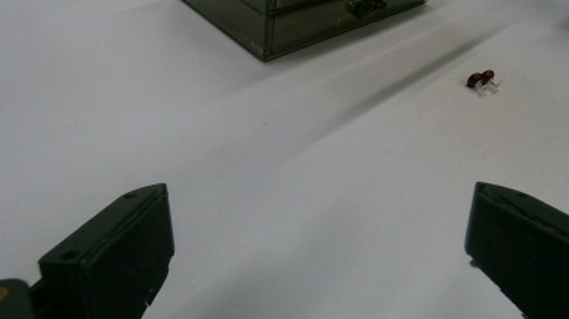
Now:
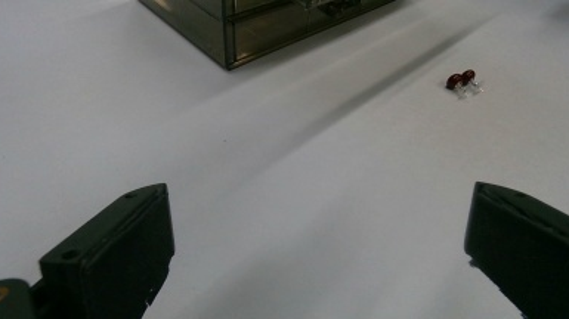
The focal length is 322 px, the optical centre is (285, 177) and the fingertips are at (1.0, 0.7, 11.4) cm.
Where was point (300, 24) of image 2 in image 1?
[331, 23]
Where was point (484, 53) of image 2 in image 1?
[501, 56]
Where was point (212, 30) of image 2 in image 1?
[253, 23]
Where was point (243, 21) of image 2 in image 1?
[283, 16]
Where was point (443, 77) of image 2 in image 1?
[464, 75]
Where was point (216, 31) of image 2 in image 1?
[257, 25]
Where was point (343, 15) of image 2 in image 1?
[370, 17]
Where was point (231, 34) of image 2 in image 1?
[271, 28]
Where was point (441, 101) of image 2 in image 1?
[461, 98]
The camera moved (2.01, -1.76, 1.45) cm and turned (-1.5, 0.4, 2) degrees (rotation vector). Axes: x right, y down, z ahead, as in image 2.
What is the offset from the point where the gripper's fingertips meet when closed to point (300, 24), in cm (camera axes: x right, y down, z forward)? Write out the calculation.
Match in image 1: (331, 23)
Lens distortion: small
Without the rotation = (331, 23) rotated by (1.5, -0.4, -2) degrees = (324, 11)
Disparity in x = 324 - 300 = 24 px
Pixels from centre = 324 - 285 = 39 px
Depth = (focal length × move right - pixels from centre × move ahead) / disparity = (322 × 2.01 - 39 × 1.45) / 24 = (647.22 - 56.55) / 24 = 590.67 / 24 = 24.6 cm
Right of the camera = (x - centre x) × depth / focal length = (300 - 285) × 24.6 / 322 = 1.1 cm
Down from the camera = (y - centre y) × depth / focal length = (24 - 177) × 24.6 / 322 = -11.7 cm
Offset = (right, down, depth) - fingertips = (1.1, -11.7, 24.6) - (1.0, 0.7, 11.4) = (0.1, -12.4, 13.2) cm
Between the fingers? no
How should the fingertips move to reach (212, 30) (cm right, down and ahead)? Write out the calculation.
Match in image 1: (253, 23)
Lens distortion: small
Without the rotation = (253, 23) rotated by (1.5, -0.4, -2) degrees = (245, 14)
Disparity in x = 245 - 212 = 33 px
Pixels from centre = 245 - 285 = -40 px
Depth = (focal length × move right - pixels from centre × move ahead) / disparity = (322 × 2.01 - (-40) × 1.45) / 33 = (647.22 - (-58)) / 33 = 705.22 / 33 = 21.4 cm
Right of the camera = (x - centre x) × depth / focal length = (212 - 285) × 21.4 / 322 = -4.9 cm
Down from the camera = (y - centre y) × depth / focal length = (30 - 177) × 21.4 / 322 = -9.8 cm
Offset = (right, down, depth) - fingertips = (-4.9, -9.8, 21.4) - (1.0, 0.7, 11.4) = (-5.9, -10.5, 10.0) cm
Between the fingers? no
